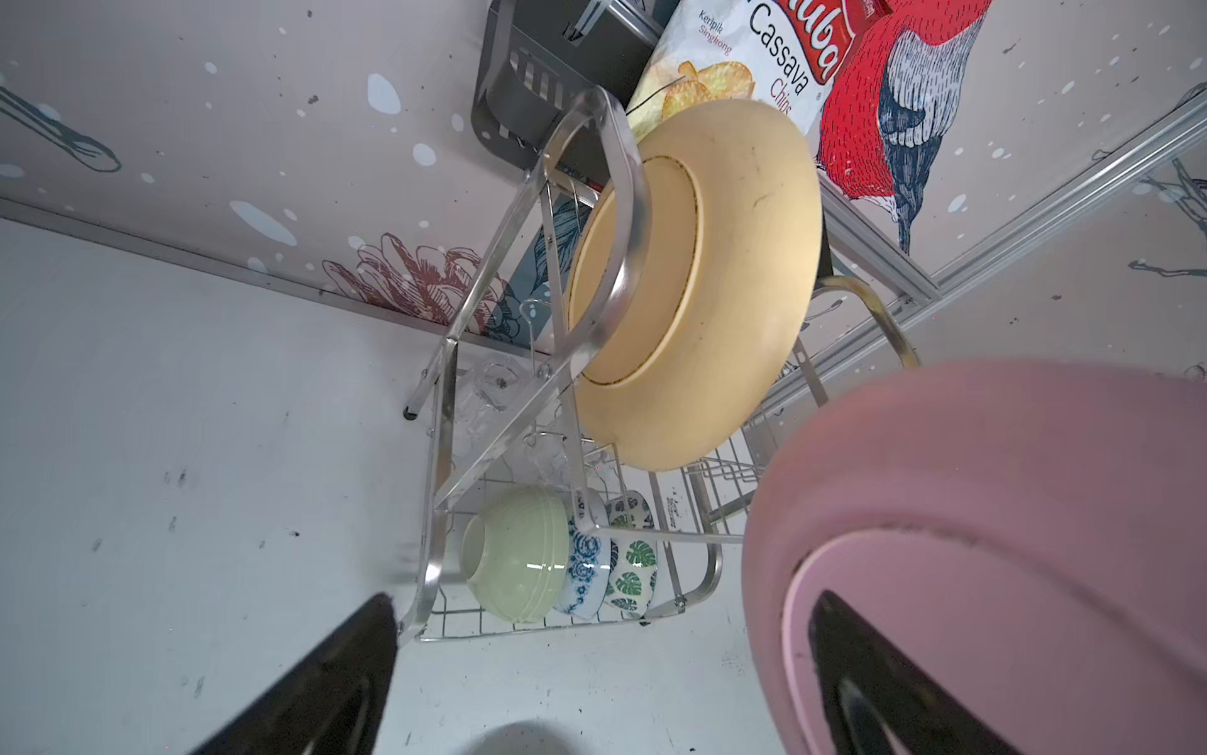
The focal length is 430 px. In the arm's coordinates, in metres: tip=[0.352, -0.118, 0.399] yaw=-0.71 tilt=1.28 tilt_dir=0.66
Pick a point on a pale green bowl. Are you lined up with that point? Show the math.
Pale green bowl: at (517, 538)
Spot straight below the gripper: (311, 746)
Gap right in the image ≈ 0.085 m
Gap up in the image ≈ 0.121 m
Image right, in the arm's axes = (cos(yaw), sin(yaw)) = (cos(-0.71), sin(-0.71)) = (0.758, -0.652)
Image up, in the arm's axes = (-sin(yaw), cos(yaw)) = (0.652, 0.758)
Move = gap right × image right + gap up × image up = 0.085 × (0.758, -0.652) + 0.121 × (0.652, 0.758) = (0.143, 0.036) m
Target = tip + move = (0.352, -0.118) + (0.143, 0.036) = (0.495, -0.082) m
Distance to move = √(0.143² + 0.036²) = 0.147 m
Lined up (within 0.02 m)? 0.147 ≥ 0.02, so no
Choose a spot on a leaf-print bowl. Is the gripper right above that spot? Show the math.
Leaf-print bowl: at (634, 557)
Spot straight below the gripper: (311, 746)
Gap right in the image ≈ 0.209 m
Gap up in the image ≈ 0.132 m
Image right, in the arm's axes = (cos(yaw), sin(yaw)) = (cos(-0.71), sin(-0.71)) = (0.758, -0.652)
Image up, in the arm's axes = (-sin(yaw), cos(yaw)) = (0.652, 0.758)
Move = gap right × image right + gap up × image up = 0.209 × (0.758, -0.652) + 0.132 × (0.652, 0.758) = (0.244, -0.036) m
Target = tip + move = (0.352, -0.118) + (0.244, -0.036) = (0.596, -0.154) m
Distance to move = √(0.244² + (-0.036)²) = 0.247 m
Lined up (within 0.02 m)? 0.247 ≥ 0.02, so no
